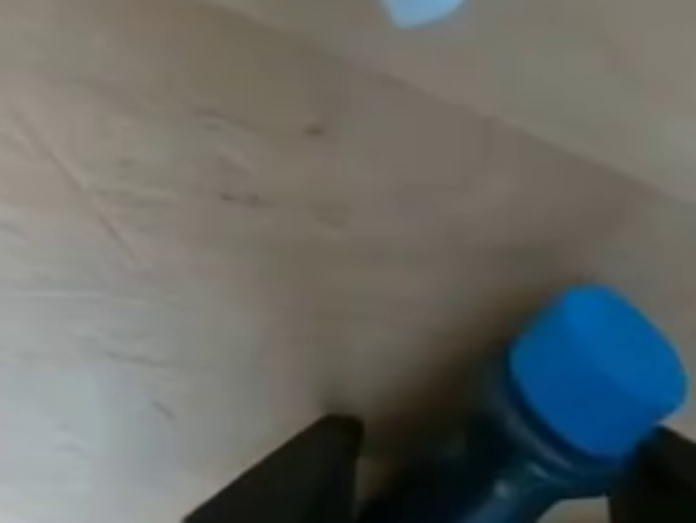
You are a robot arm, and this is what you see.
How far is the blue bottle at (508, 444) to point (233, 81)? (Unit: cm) about 4.6 centimeters
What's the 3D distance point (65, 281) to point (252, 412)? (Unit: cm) about 2.8 centimeters
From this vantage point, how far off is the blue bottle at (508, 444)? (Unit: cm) about 8.9 centimeters
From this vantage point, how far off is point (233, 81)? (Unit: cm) about 7.7 centimeters
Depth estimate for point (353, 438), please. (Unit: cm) about 10.2 centimeters
